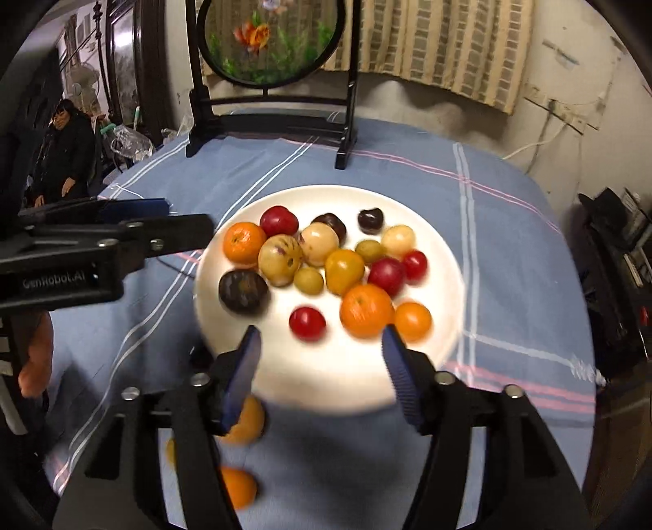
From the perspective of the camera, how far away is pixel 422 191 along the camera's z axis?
1.151 feet

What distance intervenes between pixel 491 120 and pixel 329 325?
105.4 centimetres

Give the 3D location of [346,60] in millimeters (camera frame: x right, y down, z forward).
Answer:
(87, -746, 678)

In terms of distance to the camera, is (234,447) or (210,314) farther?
(210,314)

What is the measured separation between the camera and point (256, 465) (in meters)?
0.144

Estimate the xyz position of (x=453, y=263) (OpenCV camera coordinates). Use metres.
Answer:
(0.134, -0.004, 0.232)

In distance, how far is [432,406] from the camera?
0.066m

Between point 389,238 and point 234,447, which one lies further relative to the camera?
point 389,238

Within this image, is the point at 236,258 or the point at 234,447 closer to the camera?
the point at 234,447

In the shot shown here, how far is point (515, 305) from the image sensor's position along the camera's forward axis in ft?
0.732

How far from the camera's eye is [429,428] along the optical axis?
62mm

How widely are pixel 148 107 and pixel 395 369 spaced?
1.760m

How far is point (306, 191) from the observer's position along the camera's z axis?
30.5 cm

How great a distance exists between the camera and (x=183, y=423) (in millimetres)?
53

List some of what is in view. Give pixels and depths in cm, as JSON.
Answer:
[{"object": "small red fruit", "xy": [307, 323], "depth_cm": 19.1}]

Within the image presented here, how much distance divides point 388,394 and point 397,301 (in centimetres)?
10.1

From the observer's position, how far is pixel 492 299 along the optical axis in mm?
231

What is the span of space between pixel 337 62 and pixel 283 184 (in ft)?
2.245
